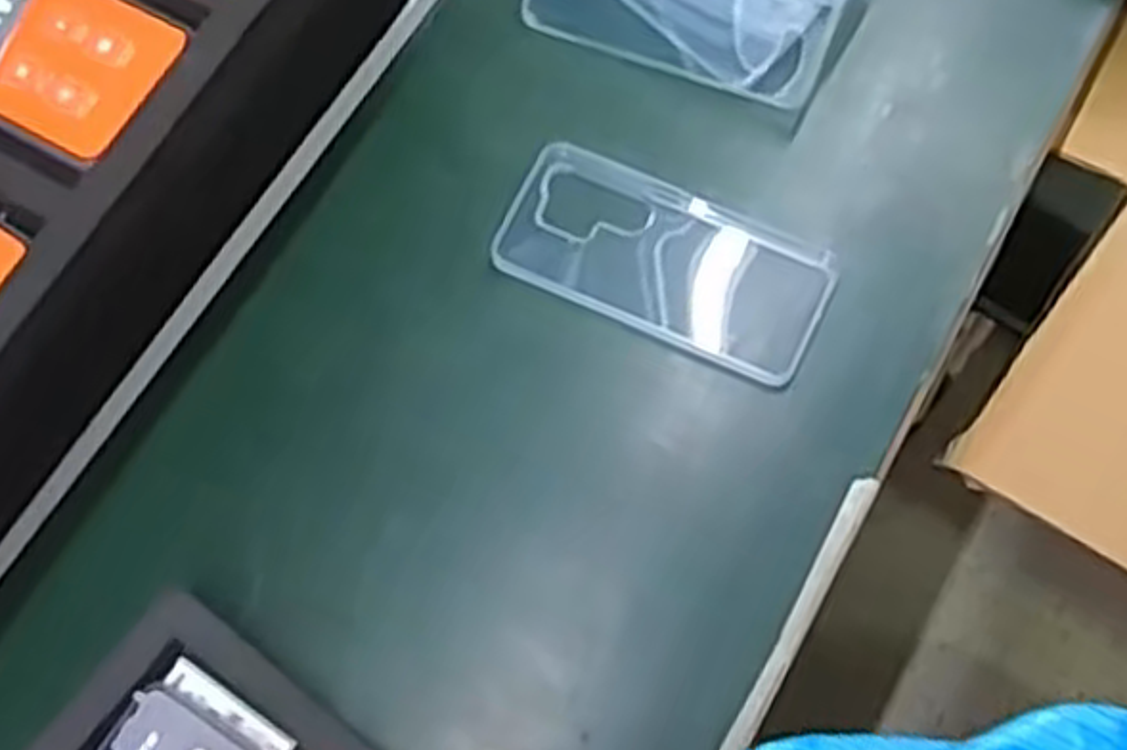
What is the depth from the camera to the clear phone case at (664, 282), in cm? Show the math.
Opposite edges: (516, 194), (817, 327)
Physical span parallel to the image plane ≈ 17.6 cm
Apparent span = √((817 - 516)² + (327 - 194)²) = 329 px
Focal length ≈ 1270 px
Depth = focal length × physical span / apparent span = 1270 × 17.6 / 329 = 67.9 cm
